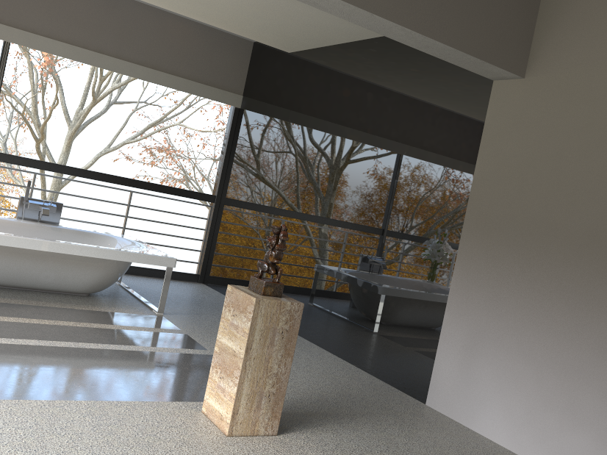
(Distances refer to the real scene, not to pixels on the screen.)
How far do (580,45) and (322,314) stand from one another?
119 inches

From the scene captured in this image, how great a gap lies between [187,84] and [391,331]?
13.2 feet

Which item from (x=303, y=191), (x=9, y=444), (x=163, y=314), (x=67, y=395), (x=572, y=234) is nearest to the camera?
(x=9, y=444)

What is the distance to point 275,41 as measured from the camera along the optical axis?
21.9 feet

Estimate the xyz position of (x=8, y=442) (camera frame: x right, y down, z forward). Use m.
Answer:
(-1.20, 0.88, 2.69)

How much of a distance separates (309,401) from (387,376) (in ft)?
3.46

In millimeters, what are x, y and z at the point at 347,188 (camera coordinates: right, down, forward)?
(394, -345, 5761)

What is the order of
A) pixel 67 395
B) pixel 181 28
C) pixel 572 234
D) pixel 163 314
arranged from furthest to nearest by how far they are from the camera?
pixel 181 28 > pixel 163 314 > pixel 572 234 > pixel 67 395

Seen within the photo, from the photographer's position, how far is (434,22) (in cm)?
382

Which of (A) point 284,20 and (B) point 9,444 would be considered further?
(A) point 284,20

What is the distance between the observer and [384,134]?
214 inches

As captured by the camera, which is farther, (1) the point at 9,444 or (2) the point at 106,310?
(2) the point at 106,310

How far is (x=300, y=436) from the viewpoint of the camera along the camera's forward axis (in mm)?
3451

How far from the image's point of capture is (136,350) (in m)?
4.44

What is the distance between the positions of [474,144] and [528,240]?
33.9 inches

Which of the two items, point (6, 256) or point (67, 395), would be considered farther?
point (6, 256)

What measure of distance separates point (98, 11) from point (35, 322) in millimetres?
3740

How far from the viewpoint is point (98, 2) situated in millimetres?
6859

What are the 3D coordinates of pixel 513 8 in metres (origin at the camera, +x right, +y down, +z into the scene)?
(1.35, -1.41, 4.15)

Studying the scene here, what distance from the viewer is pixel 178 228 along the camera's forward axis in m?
9.62

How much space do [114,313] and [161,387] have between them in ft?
5.84

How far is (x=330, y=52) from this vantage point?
6356mm

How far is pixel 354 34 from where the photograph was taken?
228 inches
